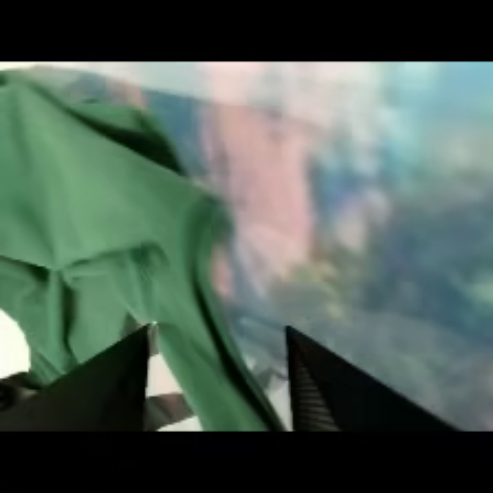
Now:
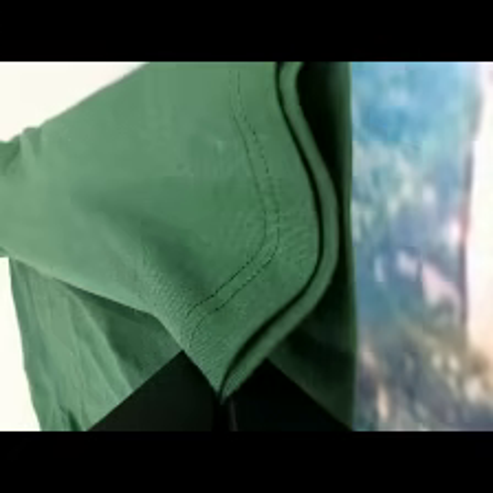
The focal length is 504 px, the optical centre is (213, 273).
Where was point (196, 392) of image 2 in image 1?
on the gripper
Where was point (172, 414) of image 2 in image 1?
on the gripper
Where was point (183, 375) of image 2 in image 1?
on the gripper
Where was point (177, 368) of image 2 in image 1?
on the gripper
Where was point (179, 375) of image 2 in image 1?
on the gripper
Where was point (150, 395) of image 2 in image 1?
on the gripper
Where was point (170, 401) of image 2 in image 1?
on the gripper
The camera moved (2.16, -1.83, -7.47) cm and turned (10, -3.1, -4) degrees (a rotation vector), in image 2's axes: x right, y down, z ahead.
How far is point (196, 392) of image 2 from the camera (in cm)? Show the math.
Match in image 1: it moves with the camera, so can't triangulate
Depth by eye ≈ 11.6 cm
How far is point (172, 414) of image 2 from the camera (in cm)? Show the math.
Match in image 1: it moves with the camera, so can't triangulate
Depth by eye ≈ 10.5 cm
